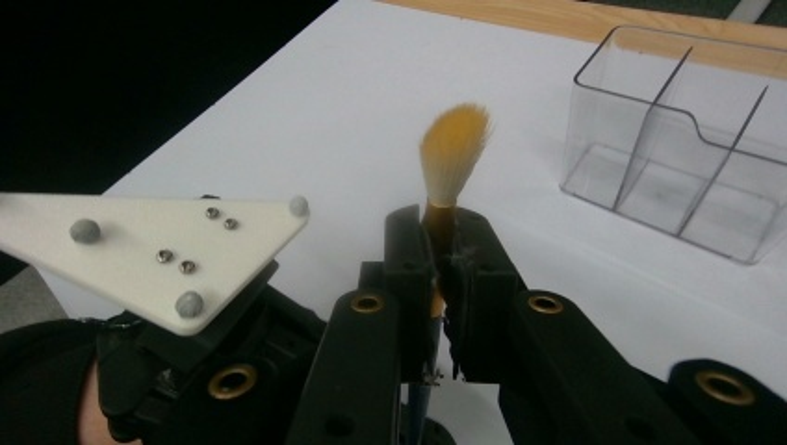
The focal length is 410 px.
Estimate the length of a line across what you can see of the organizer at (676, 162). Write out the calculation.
True size ~ 11.9 cm
Edges: (667, 233), (698, 37)
Size in pixels = sqrt((698 - 667)**2 + (233 - 37)**2) = 198 px
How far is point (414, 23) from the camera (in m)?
0.490
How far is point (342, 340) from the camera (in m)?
0.063
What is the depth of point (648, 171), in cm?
24.0
